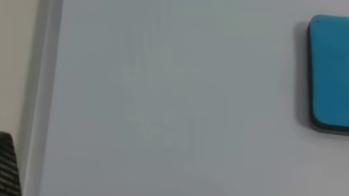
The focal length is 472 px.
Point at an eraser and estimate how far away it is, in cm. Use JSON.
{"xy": [341, 74], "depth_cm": 41.1}
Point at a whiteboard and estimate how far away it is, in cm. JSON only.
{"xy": [181, 23], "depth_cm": 46.0}
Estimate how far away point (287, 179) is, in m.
0.392
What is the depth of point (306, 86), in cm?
42.3
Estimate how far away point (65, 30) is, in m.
0.460
